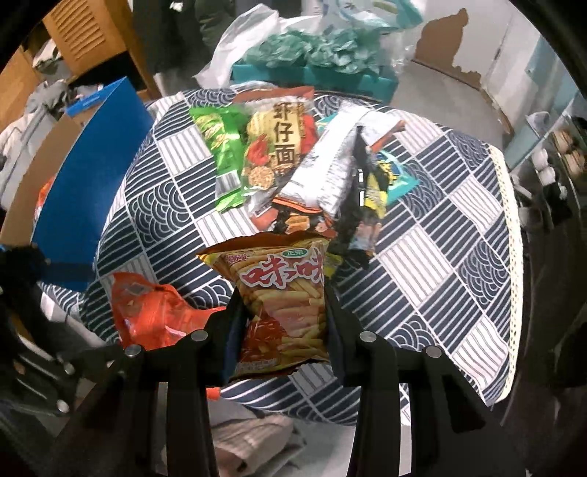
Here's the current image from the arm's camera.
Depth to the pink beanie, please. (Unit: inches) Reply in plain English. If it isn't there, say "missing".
missing
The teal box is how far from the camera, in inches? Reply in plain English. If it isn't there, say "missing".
The camera is separated from the teal box by 14.3in.
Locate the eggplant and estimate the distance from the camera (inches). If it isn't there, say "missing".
missing
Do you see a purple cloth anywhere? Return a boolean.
false
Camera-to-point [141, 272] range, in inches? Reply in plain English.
Point [141, 272] has a depth from the camera of 8.8in.
